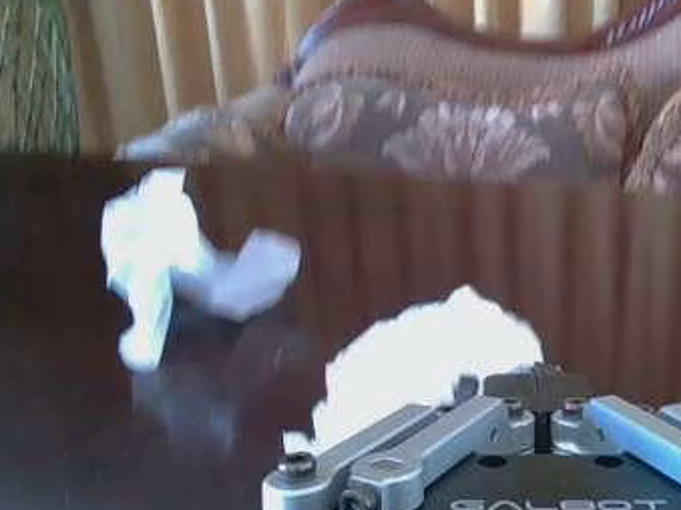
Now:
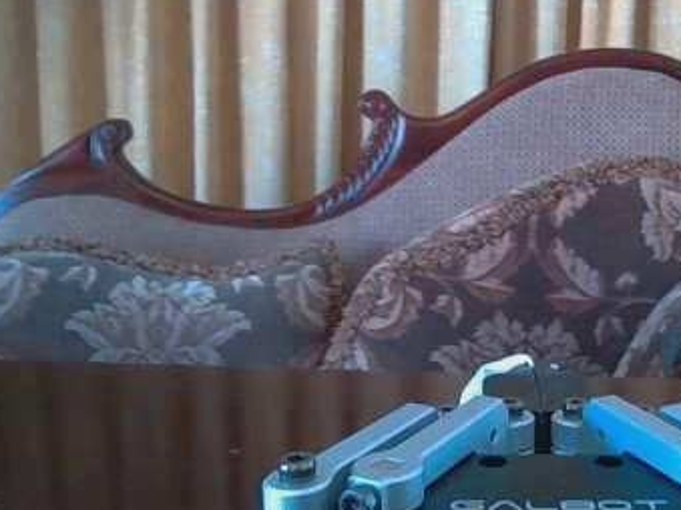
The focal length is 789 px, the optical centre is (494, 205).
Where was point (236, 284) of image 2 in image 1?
[534, 112]
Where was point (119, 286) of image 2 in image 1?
[426, 112]
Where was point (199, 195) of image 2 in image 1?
[480, 26]
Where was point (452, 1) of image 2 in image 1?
out of view
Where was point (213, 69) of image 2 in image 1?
out of view
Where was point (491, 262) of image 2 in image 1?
out of view
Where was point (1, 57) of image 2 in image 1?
out of view
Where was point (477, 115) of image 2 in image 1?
out of view
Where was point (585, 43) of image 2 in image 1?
out of view
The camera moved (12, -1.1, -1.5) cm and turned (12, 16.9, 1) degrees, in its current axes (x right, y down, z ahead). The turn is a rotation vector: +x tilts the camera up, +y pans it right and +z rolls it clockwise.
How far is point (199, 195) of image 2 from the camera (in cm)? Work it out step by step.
In image 1: (480, 26)
Lens distortion: small
With the camera's turn undone = (480, 26) rotated by (-12, -16.9, -1) degrees = (240, 193)
Parallax in x = 240 - 199 = 41 px
Pixels from centre = 240 - 494 = -254 px
Depth = (focal length * move right - pixels from centre * move ahead) / parallax = (789 * 12 - (-254) * (-1.5)) / 41 = (9468 - 381) / 41 = 9087 / 41 = 221.6 cm
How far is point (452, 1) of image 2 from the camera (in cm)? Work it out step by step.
In image 1: out of view, so can't triangulate
Estimated depth ≈ 213.8 cm
